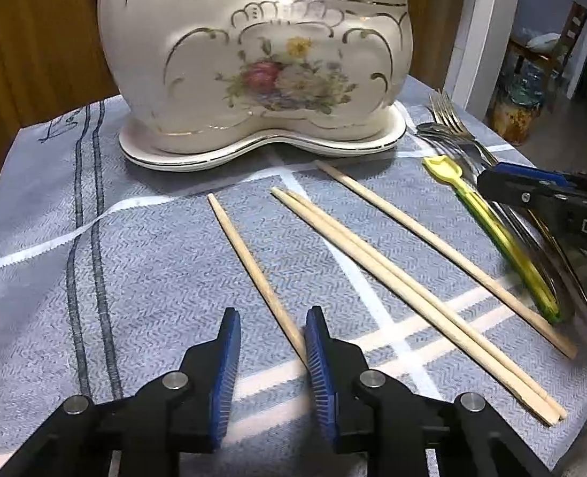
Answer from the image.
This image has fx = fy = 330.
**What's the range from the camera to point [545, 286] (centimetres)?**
14.3 cm

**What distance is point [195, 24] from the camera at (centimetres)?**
11.3 cm

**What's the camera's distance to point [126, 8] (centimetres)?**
10.2 cm

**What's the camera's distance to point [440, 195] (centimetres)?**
19.5 cm

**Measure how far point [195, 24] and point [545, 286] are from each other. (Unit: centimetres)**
21.6 cm

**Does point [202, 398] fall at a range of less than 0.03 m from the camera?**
No

